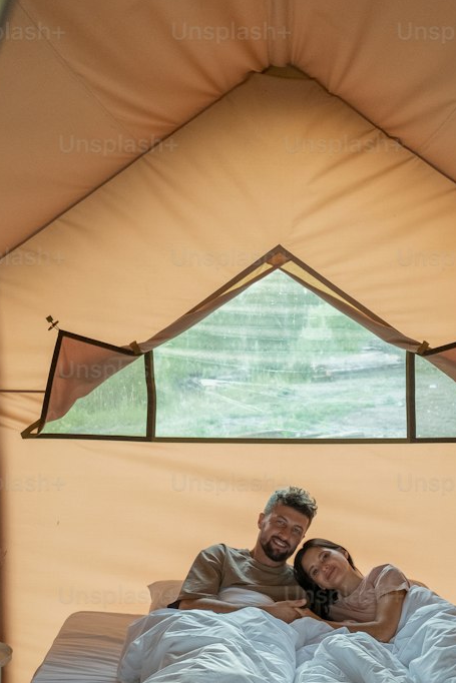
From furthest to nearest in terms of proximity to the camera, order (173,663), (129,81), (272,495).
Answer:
(272,495) > (129,81) > (173,663)

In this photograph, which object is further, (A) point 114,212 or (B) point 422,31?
(A) point 114,212

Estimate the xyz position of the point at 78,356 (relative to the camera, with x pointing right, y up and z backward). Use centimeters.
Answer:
(-55, -6, -403)

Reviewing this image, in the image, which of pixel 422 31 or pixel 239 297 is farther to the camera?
pixel 239 297

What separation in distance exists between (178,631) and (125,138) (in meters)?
1.81

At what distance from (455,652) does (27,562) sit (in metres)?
1.99

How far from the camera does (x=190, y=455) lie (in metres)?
4.16

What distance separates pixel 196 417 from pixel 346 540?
2.47ft

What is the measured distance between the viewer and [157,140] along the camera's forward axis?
4.14 metres

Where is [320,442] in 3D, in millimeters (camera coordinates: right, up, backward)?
(357, -391, -4147)

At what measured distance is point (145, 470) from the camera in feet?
13.7

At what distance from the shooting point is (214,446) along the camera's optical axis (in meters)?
4.15

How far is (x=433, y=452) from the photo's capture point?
412cm

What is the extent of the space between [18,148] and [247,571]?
163cm

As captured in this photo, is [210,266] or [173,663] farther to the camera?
[210,266]

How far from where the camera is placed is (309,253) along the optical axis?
13.7 feet

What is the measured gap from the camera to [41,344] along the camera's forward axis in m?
4.13

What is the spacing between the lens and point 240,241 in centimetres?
417

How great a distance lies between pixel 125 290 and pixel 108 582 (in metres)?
1.13

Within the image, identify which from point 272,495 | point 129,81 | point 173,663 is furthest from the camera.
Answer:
point 272,495

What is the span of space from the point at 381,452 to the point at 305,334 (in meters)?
0.54

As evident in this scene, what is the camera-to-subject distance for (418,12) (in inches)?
104

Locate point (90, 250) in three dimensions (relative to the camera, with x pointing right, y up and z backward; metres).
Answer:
(-0.52, 0.34, -4.16)
